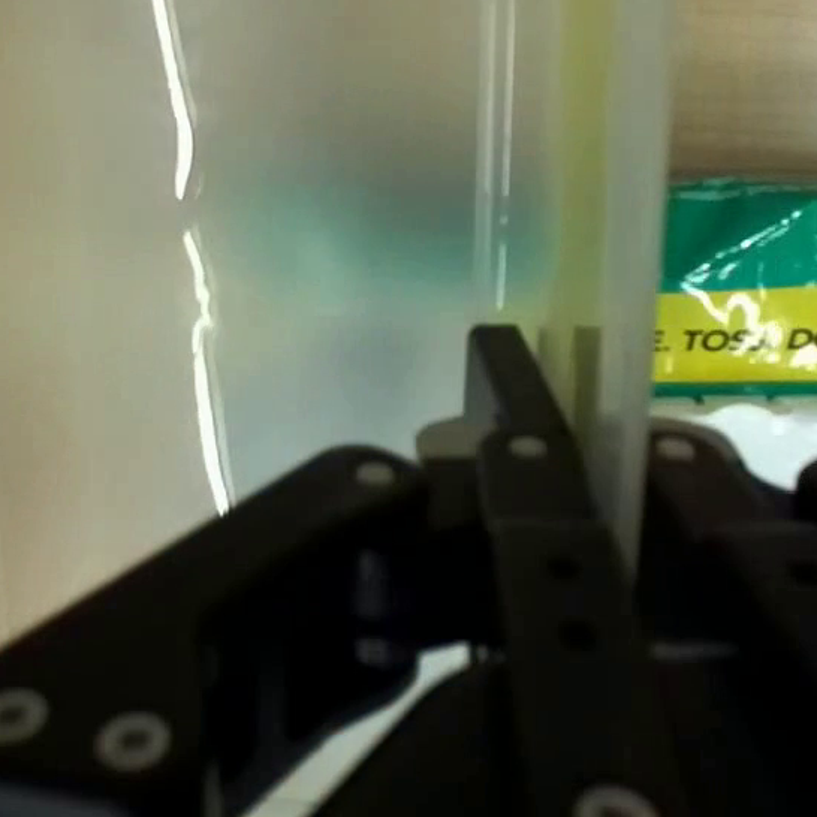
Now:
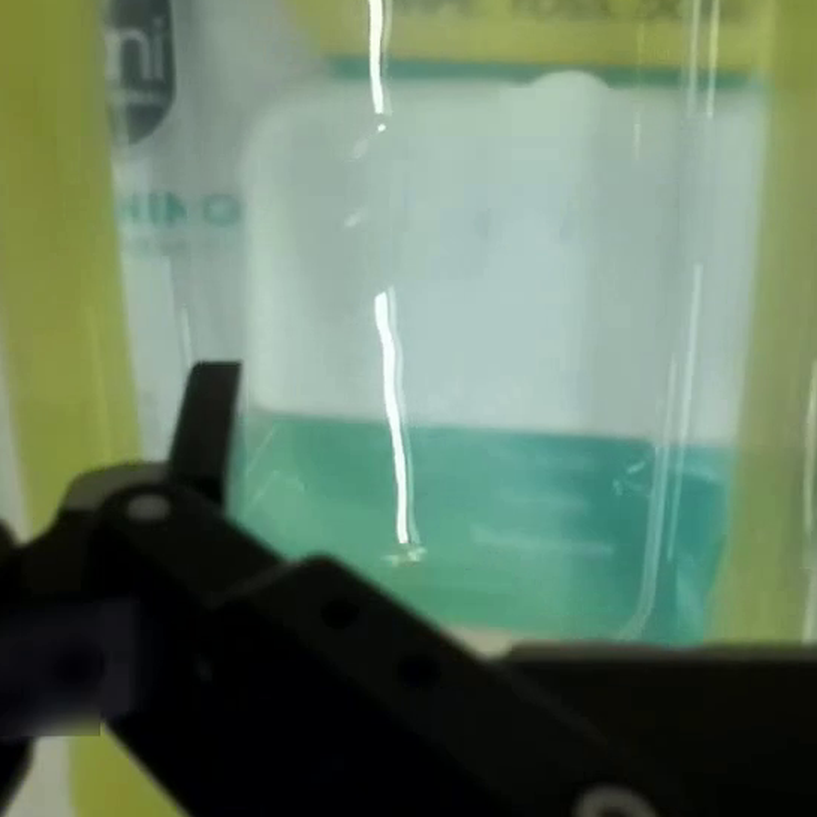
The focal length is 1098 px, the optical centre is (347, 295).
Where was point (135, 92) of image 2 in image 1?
moved
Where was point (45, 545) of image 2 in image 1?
on the gripper
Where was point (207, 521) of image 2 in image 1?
on the gripper
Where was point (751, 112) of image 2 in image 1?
out of view
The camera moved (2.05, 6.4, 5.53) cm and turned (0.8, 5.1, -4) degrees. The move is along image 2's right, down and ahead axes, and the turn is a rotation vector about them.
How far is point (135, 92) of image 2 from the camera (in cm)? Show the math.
Match in image 1: it moved, so can't triangulate
Depth ≈ 19.0 cm
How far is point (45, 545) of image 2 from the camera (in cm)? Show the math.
Match in image 1: it moves with the camera, so can't triangulate
Depth ≈ 11.7 cm
